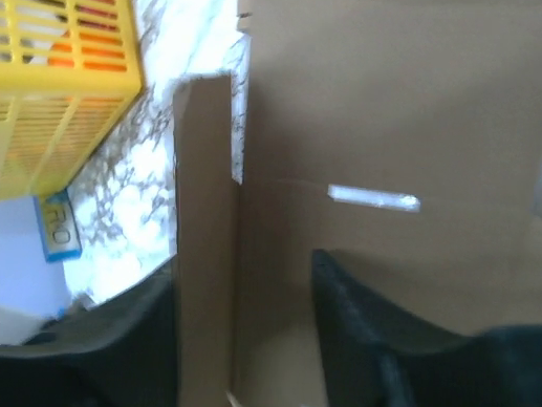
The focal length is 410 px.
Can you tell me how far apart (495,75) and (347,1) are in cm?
5.2

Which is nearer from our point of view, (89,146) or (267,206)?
(267,206)

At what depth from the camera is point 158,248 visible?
0.42 meters

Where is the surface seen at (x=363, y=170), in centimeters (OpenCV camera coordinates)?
(3.1, -1.1, 14.0)

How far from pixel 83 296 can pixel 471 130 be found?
69.2 centimetres

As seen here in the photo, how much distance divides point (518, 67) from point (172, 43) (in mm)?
312

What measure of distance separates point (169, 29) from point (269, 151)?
0.27 meters

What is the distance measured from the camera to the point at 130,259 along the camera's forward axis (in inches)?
19.27

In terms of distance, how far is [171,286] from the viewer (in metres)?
0.12

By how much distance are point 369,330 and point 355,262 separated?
6.9cm

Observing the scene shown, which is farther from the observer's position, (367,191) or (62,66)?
(62,66)

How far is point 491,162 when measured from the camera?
0.403 ft

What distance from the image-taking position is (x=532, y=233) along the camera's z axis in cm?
12.2

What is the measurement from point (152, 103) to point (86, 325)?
14.02 inches

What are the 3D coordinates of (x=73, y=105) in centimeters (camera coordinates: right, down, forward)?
(-18.9, -9.4, 39.0)

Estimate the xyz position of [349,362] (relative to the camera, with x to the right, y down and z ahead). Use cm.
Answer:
(1.8, 3.7, 9.5)

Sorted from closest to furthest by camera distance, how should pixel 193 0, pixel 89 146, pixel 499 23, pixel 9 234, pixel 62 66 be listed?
pixel 499 23, pixel 193 0, pixel 62 66, pixel 89 146, pixel 9 234

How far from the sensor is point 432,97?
0.13 meters

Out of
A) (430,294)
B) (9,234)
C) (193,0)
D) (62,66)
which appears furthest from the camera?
(9,234)

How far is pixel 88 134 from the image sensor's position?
47.5cm

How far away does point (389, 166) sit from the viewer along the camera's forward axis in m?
0.14

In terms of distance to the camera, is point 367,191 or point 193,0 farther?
point 193,0

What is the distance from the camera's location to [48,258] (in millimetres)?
640
